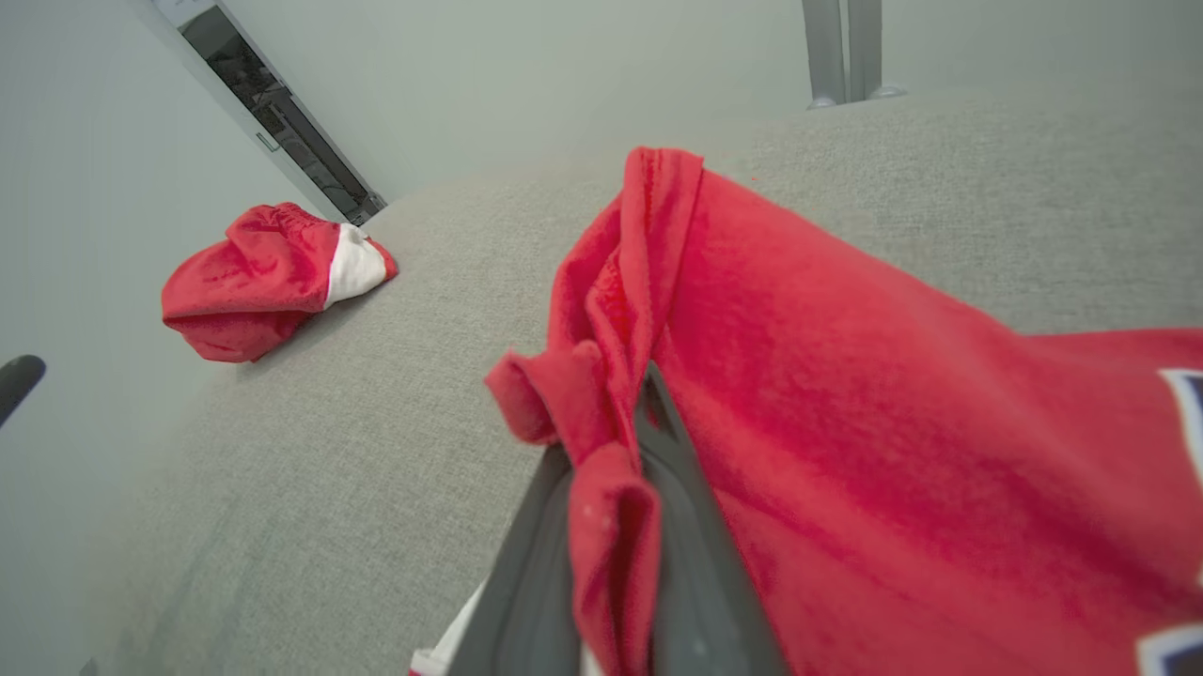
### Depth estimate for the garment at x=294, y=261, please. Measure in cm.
34.6

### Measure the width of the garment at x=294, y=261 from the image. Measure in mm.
99

